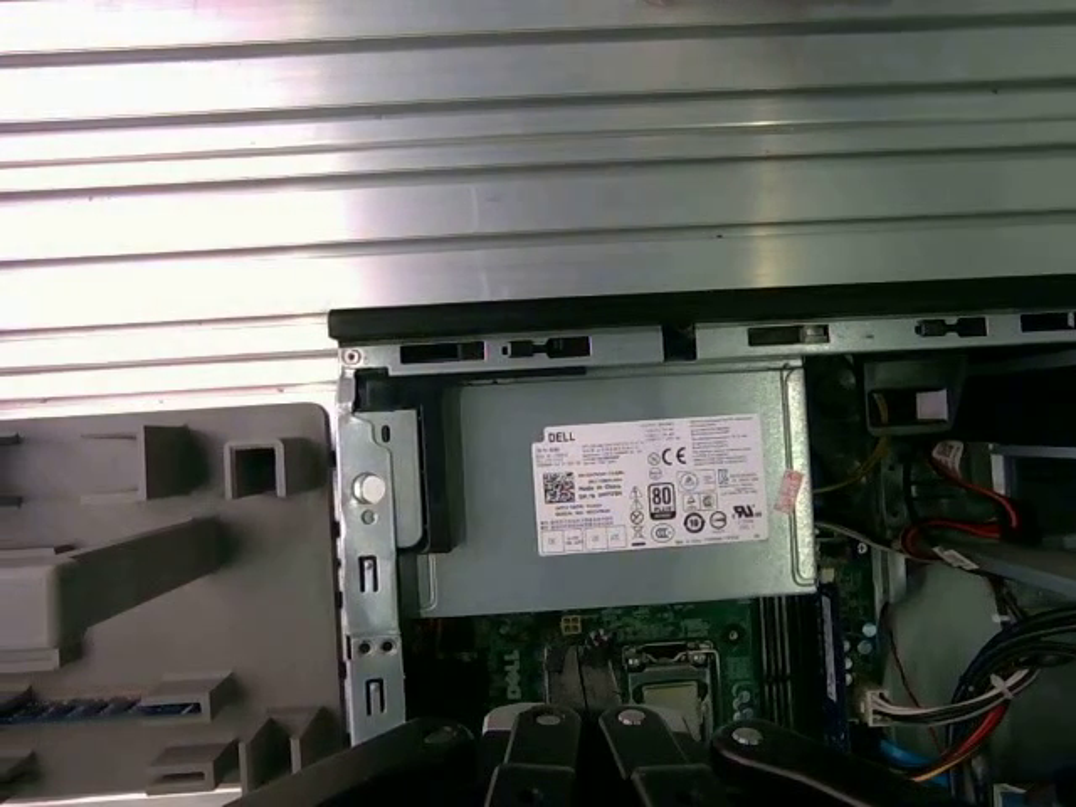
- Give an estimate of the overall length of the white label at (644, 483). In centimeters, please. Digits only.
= 7.6
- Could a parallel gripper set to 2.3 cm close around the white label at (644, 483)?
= nope
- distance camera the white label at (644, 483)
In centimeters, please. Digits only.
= 22.1
